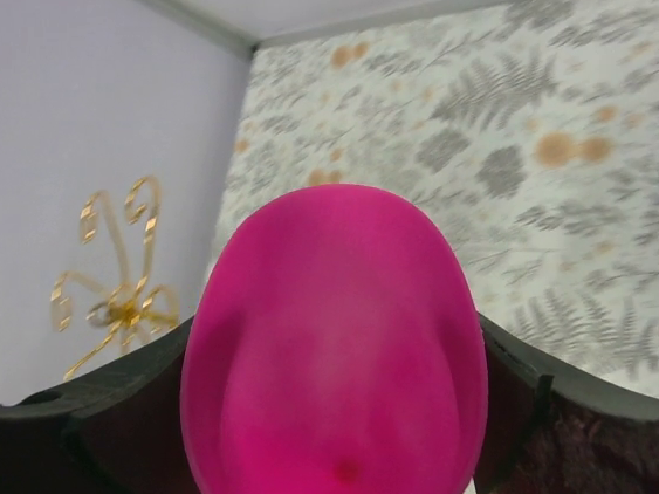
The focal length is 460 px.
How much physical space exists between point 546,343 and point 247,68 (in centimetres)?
77.9

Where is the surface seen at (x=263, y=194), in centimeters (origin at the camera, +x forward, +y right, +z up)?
(81.9, -11.6, 9.2)

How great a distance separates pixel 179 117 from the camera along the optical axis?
87.1 centimetres

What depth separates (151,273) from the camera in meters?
0.883

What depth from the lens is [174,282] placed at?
0.919 meters

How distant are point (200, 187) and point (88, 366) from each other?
1.280 ft

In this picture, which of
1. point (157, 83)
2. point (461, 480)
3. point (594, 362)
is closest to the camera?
point (461, 480)

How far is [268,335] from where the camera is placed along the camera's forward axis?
0.363 feet

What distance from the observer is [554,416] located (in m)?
0.062

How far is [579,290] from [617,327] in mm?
48

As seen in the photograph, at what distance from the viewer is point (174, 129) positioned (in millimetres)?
870

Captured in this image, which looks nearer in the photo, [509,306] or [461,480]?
[461,480]

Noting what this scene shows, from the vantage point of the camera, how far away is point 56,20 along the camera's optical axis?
709 mm

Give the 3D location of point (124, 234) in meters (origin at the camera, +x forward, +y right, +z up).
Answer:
(0.835, -0.369, 0.022)

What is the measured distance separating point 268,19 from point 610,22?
0.561 m

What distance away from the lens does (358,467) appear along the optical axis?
0.099 m

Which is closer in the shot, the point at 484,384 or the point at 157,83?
the point at 484,384

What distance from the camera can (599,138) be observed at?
18.14 inches

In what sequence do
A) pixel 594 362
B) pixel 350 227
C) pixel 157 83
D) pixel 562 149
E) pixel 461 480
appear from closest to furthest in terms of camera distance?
pixel 461 480 → pixel 350 227 → pixel 594 362 → pixel 562 149 → pixel 157 83

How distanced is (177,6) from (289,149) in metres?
0.328

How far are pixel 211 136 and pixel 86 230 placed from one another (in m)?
0.296

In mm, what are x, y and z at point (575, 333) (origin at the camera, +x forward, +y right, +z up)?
(449, 247, -86)

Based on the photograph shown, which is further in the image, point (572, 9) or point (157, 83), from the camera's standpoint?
point (157, 83)
